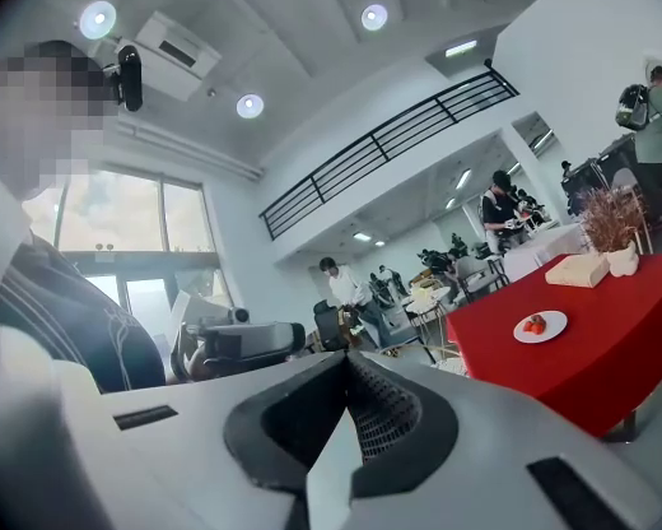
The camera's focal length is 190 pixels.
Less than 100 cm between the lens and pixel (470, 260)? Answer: Nope
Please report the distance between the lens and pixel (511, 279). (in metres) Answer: Approx. 1.534 m
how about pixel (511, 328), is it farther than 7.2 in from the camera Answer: Yep
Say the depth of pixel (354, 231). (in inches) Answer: Approx. 180.6 in
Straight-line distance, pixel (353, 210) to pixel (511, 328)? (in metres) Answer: Approx. 3.151 m
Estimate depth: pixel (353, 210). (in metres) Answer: Approx. 3.347 m
